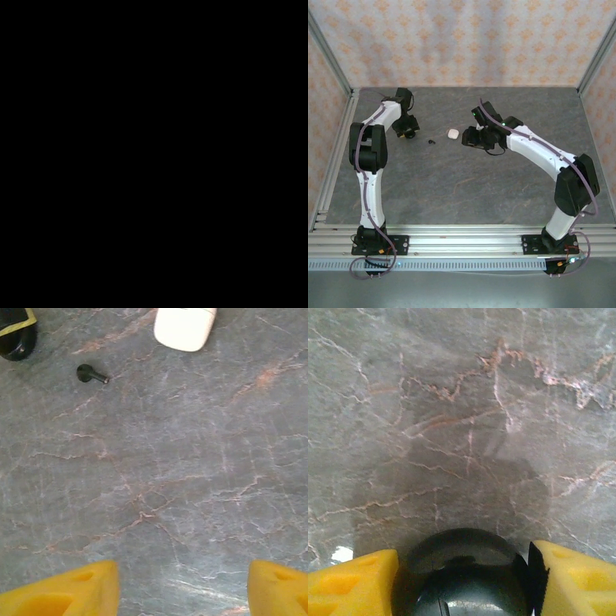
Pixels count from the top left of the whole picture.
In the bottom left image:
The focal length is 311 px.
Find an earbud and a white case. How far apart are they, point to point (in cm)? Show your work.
Earbud: at (89, 373), depth ≈ 28.0 cm
White case: at (185, 316), depth ≈ 22.4 cm
Gap in the image plane ≈ 9.0 cm
Depth gap = 28.0 - 22.4 = 5.6 cm
Distance = √(gap in the image plane² + depth gap²) = √(9.0² + 5.6²) = 10.6 cm
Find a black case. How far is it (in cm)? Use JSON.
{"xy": [16, 343], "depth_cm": 30.7}
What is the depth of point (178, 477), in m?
0.255
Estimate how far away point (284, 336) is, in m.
0.215
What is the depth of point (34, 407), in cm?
32.4
